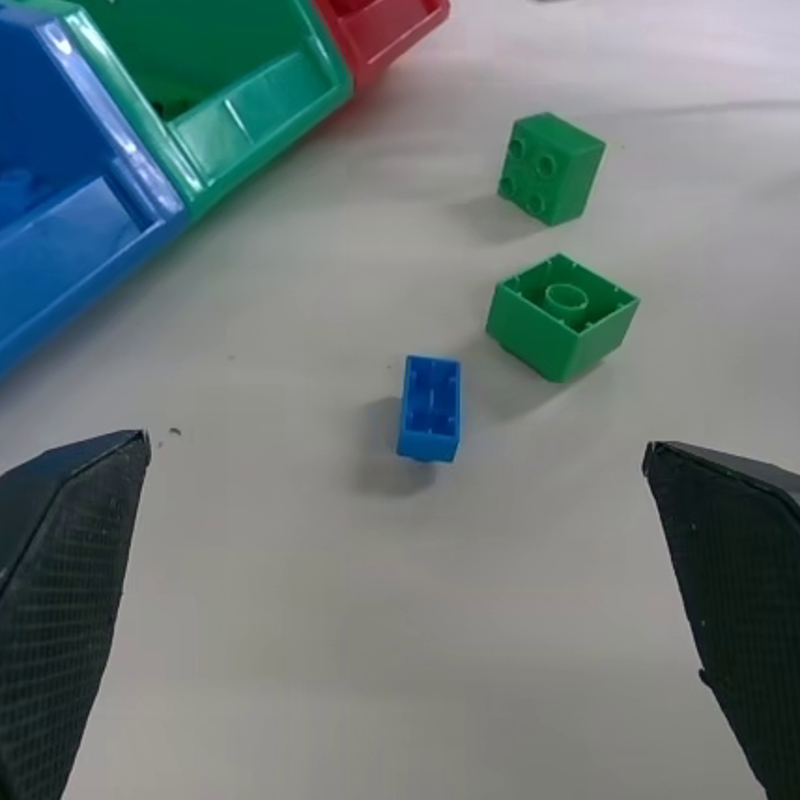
Q1. Of the two ends of the x-interval covering the small blue block at (x=430, y=410) and the green block at (x=559, y=316), which, left or right, is set by the small blue block at (x=430, y=410)?
A1. left

Q2. A box must be placed so both the green block at (x=559, y=316) and the small blue block at (x=430, y=410) are to its left in the image. Which one should it sit just beside, the green block at (x=559, y=316) or the small blue block at (x=430, y=410)?
A2. the green block

